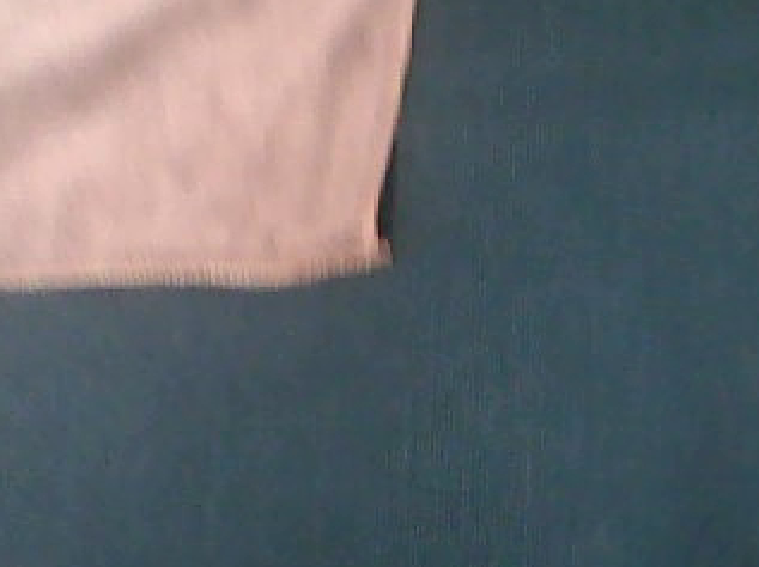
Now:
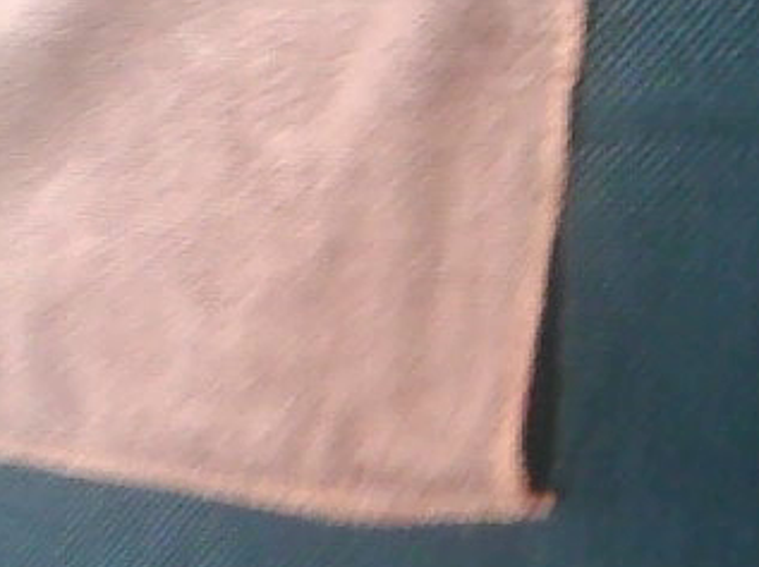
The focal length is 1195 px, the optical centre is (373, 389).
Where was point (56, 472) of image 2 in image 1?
[66, 293]
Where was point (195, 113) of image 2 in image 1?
[184, 82]
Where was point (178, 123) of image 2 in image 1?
[173, 88]
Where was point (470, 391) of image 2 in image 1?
[348, 207]
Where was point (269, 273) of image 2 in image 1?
[226, 159]
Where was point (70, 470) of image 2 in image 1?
[78, 288]
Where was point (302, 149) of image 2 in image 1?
[249, 96]
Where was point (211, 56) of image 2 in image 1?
[196, 54]
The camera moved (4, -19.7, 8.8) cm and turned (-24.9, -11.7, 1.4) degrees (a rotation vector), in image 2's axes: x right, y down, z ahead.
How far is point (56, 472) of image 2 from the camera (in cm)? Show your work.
Match in image 1: (66, 293)
Lens distortion: small
Corrected for the turn = (66, 293) rotated by (24.9, 11.7, -1.4) degrees = (286, -269)
Parallax in y = -269 − 472 = -741 px
Pixels from centre = -269 − 389 = -658 px
Depth = (focal length × move down − pixels from centre × move ahead) / parallax = (1195 × (-19.7) − (-658) × 8.8) / (-741) = (-23541.5 − (-5790.4)) / (-741) = -17751.1 / (-741) = 24.0 cm
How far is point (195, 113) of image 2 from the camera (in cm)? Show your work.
Match in image 1: (184, 82)
Lens distortion: small
Corrected for the turn = (184, 82) rotated by (24.9, 11.7, -1.4) degrees = (401, -577)
Parallax in y = -577 − 113 = -690 px
Pixels from centre = -577 − 389 = -966 px
Depth = (focal length × move down − pixels from centre × move ahead) / parallax = (1195 × (-19.7) − (-966) × 8.8) / (-690) = (-23541.5 − (-8500.8)) / (-690) = -15040.7 / (-690) = 21.8 cm
